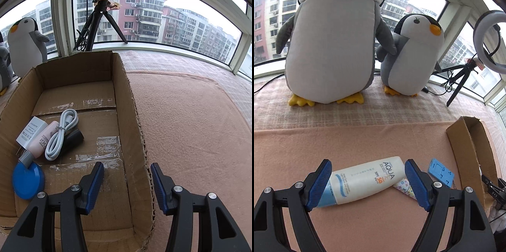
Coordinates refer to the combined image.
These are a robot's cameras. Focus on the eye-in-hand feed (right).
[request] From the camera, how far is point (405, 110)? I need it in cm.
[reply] Roughly 27.1 cm from the viewpoint.
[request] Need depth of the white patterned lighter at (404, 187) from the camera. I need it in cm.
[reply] 16.7 cm.
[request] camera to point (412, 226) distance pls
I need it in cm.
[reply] It's roughly 14.3 cm from the lens.
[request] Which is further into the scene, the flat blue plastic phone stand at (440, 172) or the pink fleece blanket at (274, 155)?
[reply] the flat blue plastic phone stand
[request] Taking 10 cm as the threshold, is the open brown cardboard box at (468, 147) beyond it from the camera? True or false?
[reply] true
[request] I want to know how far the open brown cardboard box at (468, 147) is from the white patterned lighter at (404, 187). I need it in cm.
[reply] It comes to 17.6 cm.
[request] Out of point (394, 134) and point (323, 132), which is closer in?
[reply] Point (323, 132) is nearer the lens.
